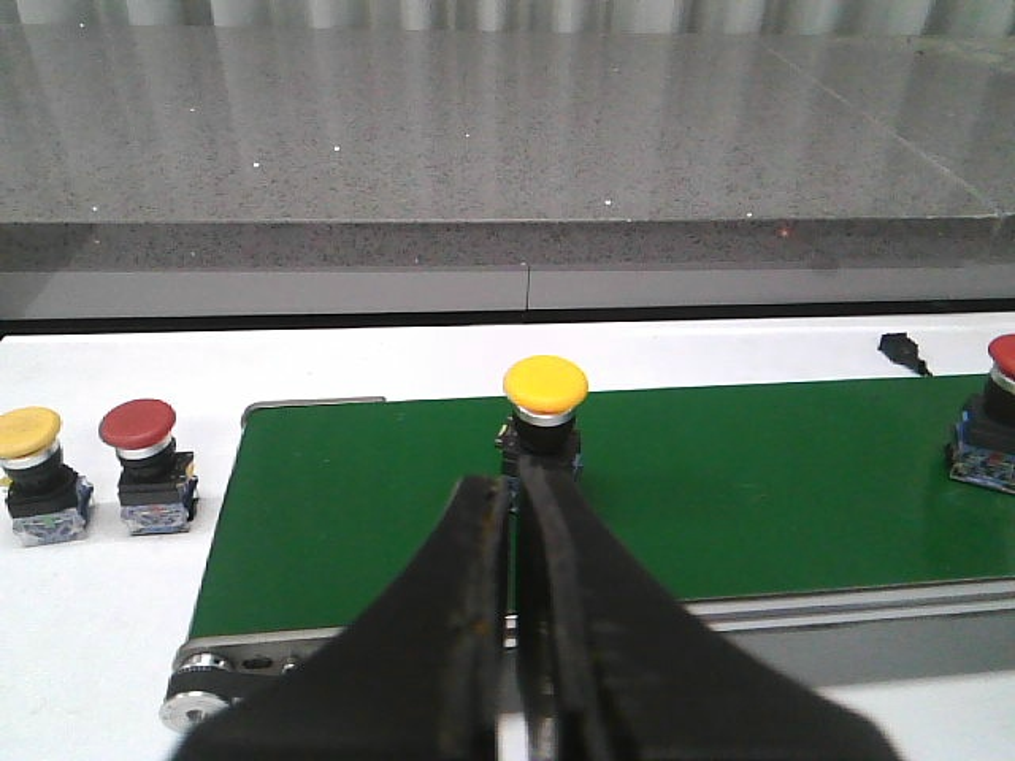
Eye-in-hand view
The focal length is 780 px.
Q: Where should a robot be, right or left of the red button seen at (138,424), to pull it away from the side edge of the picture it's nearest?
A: right
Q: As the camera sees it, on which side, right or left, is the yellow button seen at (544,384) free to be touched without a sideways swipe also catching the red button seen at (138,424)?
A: right
